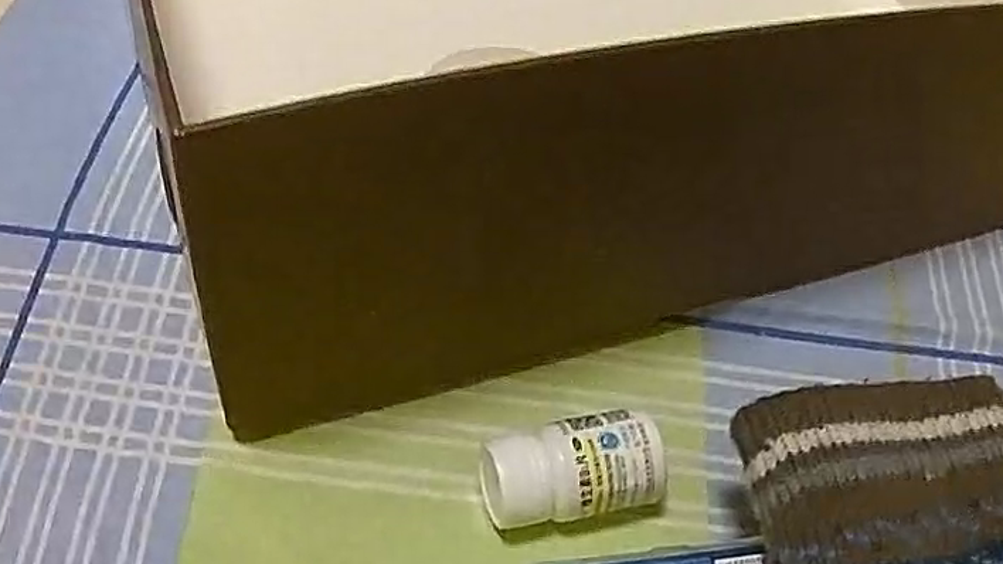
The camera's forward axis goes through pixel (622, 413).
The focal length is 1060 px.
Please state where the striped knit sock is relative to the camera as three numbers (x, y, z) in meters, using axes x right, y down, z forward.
(0.079, 0.043, 0.246)

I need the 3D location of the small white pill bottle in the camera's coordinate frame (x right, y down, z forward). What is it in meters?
(-0.003, 0.027, 0.276)

